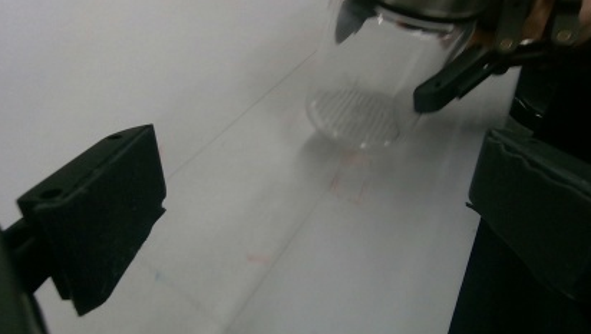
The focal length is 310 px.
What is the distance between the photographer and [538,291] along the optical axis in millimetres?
203

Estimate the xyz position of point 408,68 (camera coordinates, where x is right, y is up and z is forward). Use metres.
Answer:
(0.054, 0.047, 0.147)

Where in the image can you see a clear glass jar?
[367,95]

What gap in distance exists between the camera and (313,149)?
0.249 meters

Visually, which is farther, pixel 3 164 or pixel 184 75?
pixel 184 75

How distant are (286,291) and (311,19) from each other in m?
0.302

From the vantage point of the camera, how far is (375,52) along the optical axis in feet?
0.481

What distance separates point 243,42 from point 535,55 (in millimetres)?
247

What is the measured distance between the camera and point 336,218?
0.711 feet

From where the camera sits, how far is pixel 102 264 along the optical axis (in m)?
0.063

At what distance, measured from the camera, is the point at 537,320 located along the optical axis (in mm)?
194

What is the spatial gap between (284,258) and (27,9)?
0.334m

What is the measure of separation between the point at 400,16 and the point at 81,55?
0.888 feet

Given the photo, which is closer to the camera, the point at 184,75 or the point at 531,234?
the point at 531,234

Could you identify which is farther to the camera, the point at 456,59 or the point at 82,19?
the point at 82,19

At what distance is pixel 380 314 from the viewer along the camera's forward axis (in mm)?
185

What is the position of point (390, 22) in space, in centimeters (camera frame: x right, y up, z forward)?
(4.1, 6.3, 13.4)

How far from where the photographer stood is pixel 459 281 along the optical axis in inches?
8.04
